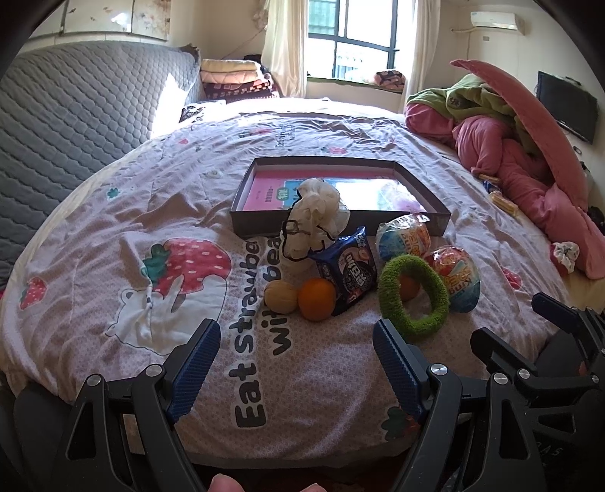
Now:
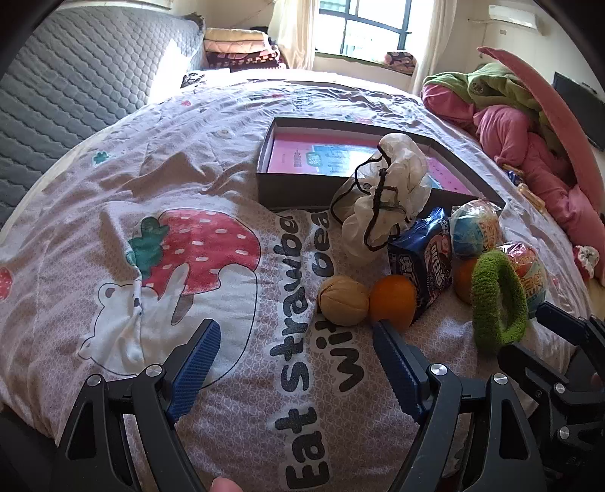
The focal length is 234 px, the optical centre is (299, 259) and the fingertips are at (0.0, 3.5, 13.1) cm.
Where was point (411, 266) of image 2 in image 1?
[328, 271]
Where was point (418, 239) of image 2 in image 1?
[334, 251]
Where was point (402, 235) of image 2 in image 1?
[325, 249]
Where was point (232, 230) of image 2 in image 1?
[213, 252]
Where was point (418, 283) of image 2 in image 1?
[336, 283]
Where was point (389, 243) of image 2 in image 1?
[309, 256]
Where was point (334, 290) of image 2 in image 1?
[270, 288]
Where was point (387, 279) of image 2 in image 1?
[310, 281]
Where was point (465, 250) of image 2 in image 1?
[389, 257]
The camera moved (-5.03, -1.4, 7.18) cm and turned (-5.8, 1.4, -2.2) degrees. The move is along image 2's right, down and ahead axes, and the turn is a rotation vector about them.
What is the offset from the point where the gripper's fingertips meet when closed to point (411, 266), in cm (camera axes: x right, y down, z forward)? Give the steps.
Match in image 1: (328, 271)
Lens distortion: too large to triangulate
Depth by eye ~ 13.7 cm
Right of the camera ~ 7.1 cm
Down from the camera ~ 0.4 cm
Offset = (right, down, depth) - fingertips = (7.1, 0.4, 13.7) - (0.0, 3.5, 13.1) = (7.1, -3.1, 0.6) cm
Would closing now pinch that exact spot? no
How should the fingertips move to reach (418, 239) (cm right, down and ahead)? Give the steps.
Match in image 1: (334, 251)
Lens distortion: too large to triangulate
Depth by eye ~ 13.6 cm
Right of the camera ~ 7.7 cm
Down from the camera ~ -1.3 cm
Offset = (right, down, depth) - fingertips = (7.7, -1.3, 13.6) - (0.0, 3.5, 13.1) = (7.7, -4.8, 0.5) cm
Would closing now pinch that exact spot? no
